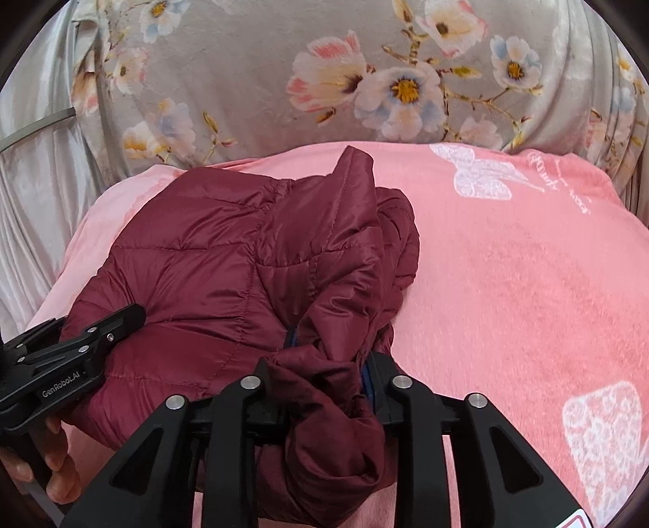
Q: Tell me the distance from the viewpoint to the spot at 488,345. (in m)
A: 0.151 m
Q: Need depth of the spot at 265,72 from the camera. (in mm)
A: 402 mm
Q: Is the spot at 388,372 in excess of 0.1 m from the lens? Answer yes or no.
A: no
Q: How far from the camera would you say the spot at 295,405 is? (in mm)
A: 71 mm
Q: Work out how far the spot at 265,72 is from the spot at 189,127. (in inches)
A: 10.1 in
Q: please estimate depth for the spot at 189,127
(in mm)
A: 506 mm
